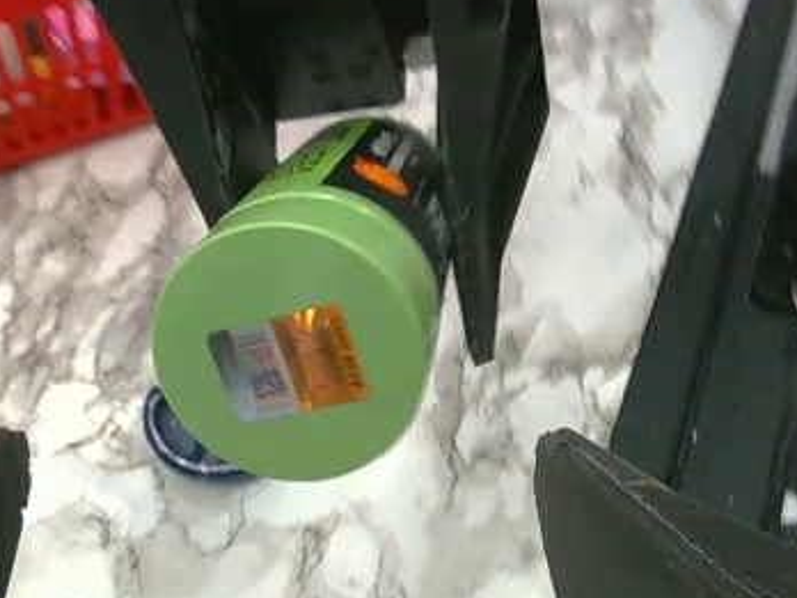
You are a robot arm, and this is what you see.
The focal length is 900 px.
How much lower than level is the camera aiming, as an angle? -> 52 degrees
